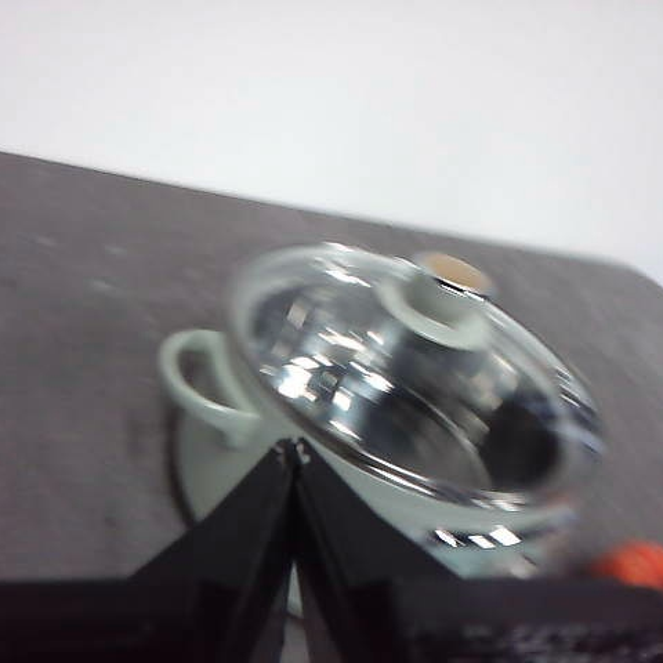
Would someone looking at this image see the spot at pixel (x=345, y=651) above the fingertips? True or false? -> False.
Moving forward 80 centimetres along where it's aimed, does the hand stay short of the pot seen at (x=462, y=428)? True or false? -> false
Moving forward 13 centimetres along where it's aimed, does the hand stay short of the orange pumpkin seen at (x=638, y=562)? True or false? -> true
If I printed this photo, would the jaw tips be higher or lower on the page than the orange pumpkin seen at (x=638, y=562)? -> In the photo, the jaw tips appear higher than the orange pumpkin seen at (x=638, y=562).
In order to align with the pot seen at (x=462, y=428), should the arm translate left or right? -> Easy: right.
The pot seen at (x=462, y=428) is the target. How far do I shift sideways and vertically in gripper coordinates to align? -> Move 12.9 centimetres right and 16.3 centimetres down.
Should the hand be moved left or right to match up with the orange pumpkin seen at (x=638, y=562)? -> The answer is right.
